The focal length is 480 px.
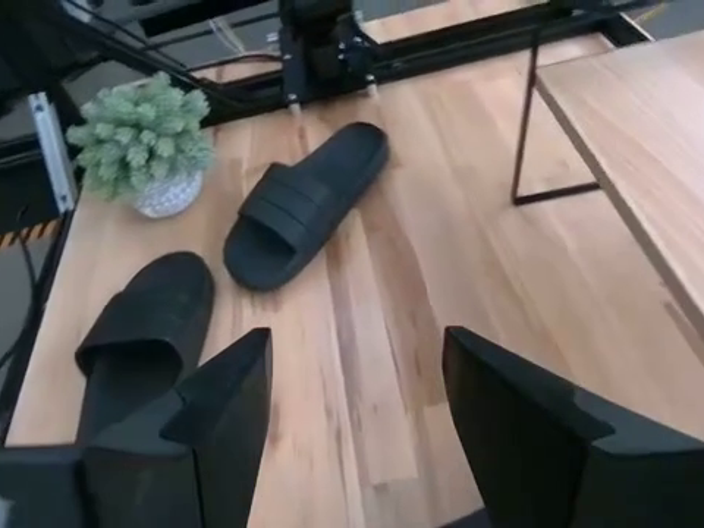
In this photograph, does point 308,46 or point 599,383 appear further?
point 308,46

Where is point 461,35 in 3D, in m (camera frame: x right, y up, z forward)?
(0.152, 0.320, 0.679)

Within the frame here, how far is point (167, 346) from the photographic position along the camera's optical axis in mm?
418

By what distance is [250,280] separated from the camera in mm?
462

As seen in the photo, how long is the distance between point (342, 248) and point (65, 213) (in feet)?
1.270

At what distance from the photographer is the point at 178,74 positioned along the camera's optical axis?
598mm

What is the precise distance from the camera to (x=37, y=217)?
607 mm

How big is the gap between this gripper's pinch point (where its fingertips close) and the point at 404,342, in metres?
0.317

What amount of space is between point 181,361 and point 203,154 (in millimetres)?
242

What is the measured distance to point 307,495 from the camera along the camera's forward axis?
0.353 m

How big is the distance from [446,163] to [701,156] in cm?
27.0

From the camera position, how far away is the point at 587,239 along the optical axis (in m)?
0.456

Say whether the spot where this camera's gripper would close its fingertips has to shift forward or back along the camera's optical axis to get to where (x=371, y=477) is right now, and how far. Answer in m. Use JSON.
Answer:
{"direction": "forward", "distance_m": 0.246}

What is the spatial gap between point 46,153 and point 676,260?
68.3 centimetres

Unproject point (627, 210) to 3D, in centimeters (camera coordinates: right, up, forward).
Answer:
(16.1, 3.1, 29.0)

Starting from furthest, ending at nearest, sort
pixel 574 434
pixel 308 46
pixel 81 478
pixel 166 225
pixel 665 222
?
pixel 308 46 > pixel 166 225 > pixel 665 222 > pixel 574 434 > pixel 81 478

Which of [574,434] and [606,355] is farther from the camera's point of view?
[606,355]

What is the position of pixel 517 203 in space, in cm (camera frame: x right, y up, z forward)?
(16.5, 6.1, 49.3)

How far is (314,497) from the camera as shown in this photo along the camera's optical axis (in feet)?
1.156

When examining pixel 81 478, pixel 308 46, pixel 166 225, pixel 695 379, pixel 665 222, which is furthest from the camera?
pixel 308 46

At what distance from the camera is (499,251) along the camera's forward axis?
463 millimetres

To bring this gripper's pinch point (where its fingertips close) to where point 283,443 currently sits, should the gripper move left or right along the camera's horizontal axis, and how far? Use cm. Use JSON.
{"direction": "left", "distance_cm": 5.8}

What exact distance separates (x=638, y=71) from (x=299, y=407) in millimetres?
362

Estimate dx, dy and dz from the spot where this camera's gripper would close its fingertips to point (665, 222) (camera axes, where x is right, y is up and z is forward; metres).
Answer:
(0.171, 0.042, 0.167)

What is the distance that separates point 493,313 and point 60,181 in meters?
0.562

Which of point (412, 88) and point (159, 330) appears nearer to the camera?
point (159, 330)

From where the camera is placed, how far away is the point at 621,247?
446mm
